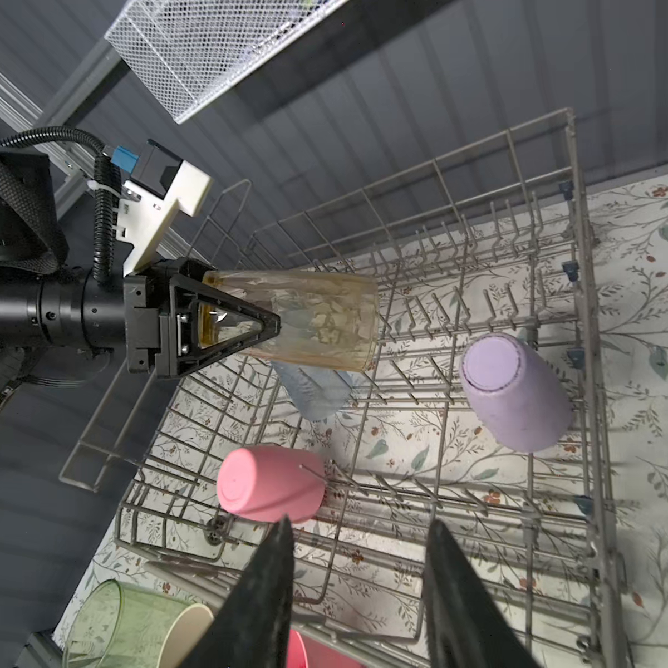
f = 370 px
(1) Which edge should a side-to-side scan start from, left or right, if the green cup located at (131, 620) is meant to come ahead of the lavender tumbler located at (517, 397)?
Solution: left
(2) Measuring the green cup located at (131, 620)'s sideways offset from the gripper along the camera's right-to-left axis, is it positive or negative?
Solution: positive
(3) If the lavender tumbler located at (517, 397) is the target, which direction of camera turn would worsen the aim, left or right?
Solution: left
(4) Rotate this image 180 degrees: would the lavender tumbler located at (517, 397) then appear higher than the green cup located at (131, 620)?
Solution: no
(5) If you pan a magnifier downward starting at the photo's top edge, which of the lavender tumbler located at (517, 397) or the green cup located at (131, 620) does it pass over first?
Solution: the lavender tumbler
